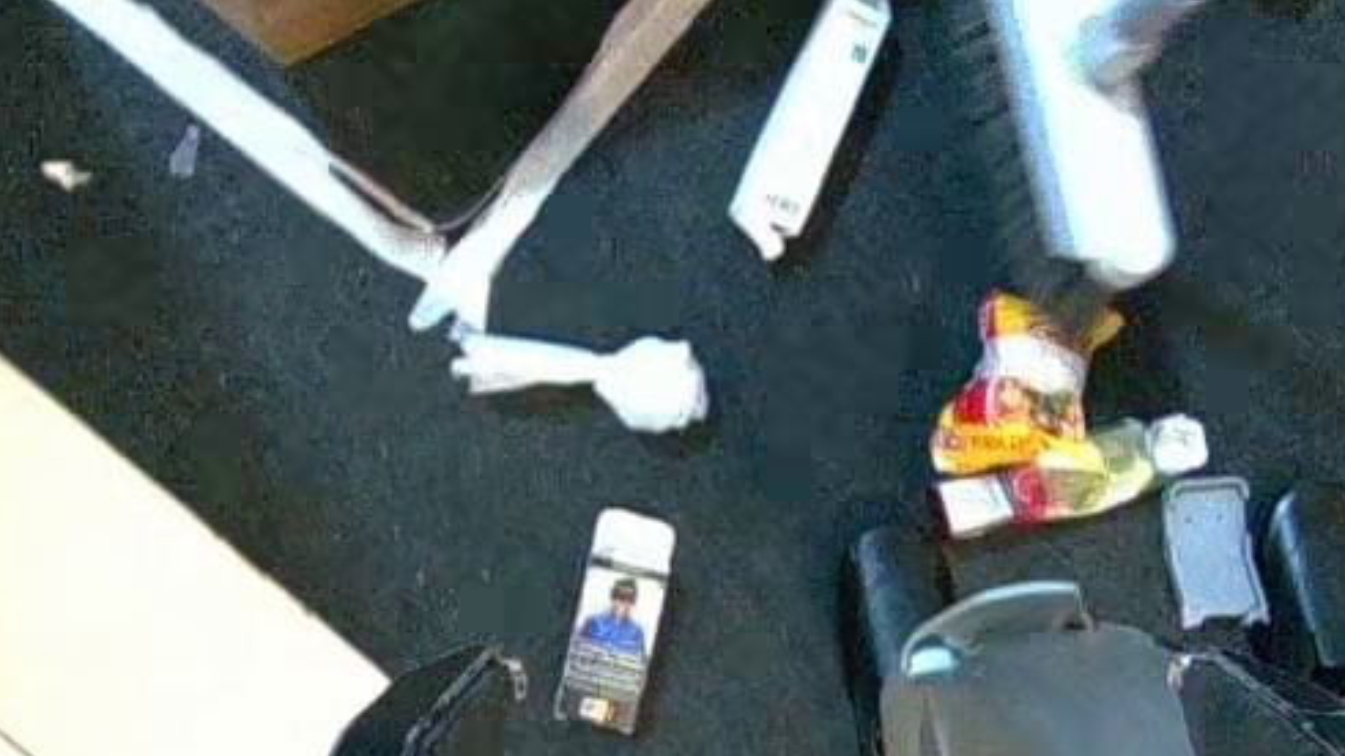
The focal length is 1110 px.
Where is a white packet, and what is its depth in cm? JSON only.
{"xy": [820, 105], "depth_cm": 59.8}
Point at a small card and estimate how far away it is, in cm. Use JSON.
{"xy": [617, 658], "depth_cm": 63.7}
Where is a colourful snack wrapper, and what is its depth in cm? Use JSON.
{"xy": [1028, 417], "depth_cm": 60.8}
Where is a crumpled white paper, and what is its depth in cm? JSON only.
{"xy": [593, 373], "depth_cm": 62.1}
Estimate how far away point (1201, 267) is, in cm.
63.8
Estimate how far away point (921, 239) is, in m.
0.633
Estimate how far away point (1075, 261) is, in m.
0.556
